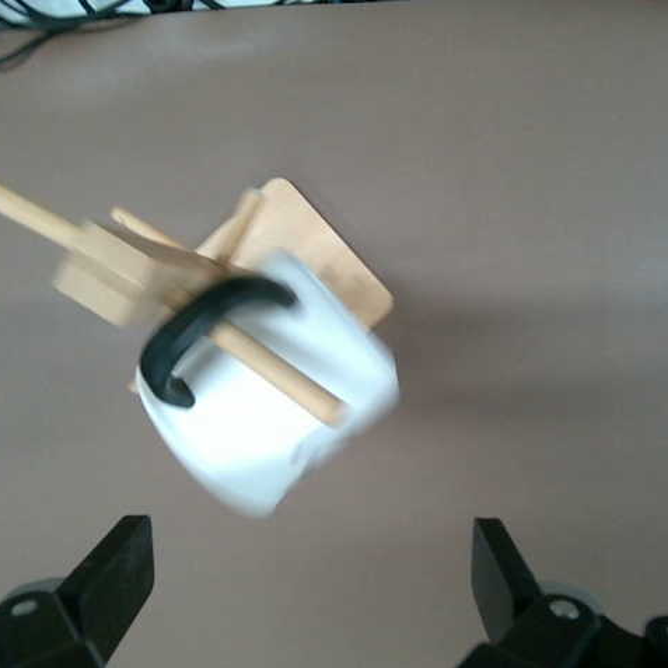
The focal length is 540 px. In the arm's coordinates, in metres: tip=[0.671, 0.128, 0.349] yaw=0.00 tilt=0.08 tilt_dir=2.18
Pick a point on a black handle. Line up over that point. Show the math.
Black handle: pixel (233, 293)
Spot straight below the gripper: (354, 398)
Error right in the picture ≈ -0.032 m
Error up in the picture ≈ 0.080 m
Picture right, in the arm's axes = (cos(yaw), sin(yaw)) = (cos(0.00), sin(0.00)) = (1.000, 0.000)
Picture up, in the arm's axes = (-sin(yaw), cos(yaw)) = (0.000, 1.000)
Move = error right * picture right + error up * picture up = -0.032 * (1.000, 0.000) + 0.080 * (0.000, 1.000) = (-0.032, 0.080) m
New position = tip + move = (0.671, 0.128) + (-0.032, 0.080) = (0.639, 0.208) m
Distance to move = sqrt((-0.032)^2 + 0.080^2) = 0.086 m
Lined up already (within 0.02 m)? 0.086 >= 0.02, so no
